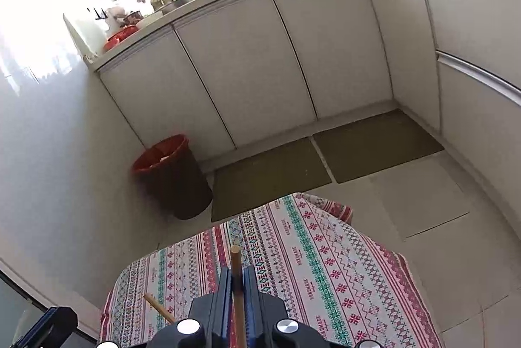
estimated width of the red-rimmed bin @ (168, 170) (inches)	9.4
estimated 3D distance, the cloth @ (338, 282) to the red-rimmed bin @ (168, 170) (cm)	77.8
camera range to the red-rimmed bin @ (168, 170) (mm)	977
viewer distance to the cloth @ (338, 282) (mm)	385
